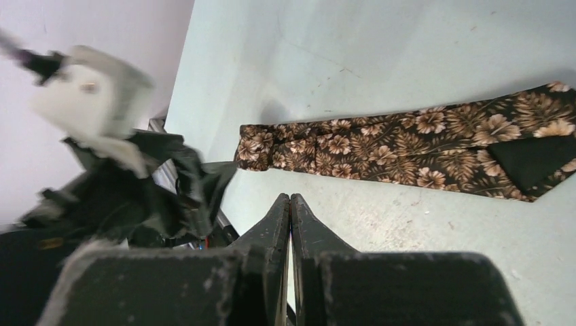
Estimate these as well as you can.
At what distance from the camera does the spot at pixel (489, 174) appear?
About 23.2 centimeters.

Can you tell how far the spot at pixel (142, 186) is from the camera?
About 20.6 centimeters.

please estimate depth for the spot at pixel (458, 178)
About 24.8 centimeters.

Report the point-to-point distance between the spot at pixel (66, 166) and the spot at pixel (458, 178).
About 76.1 centimeters.

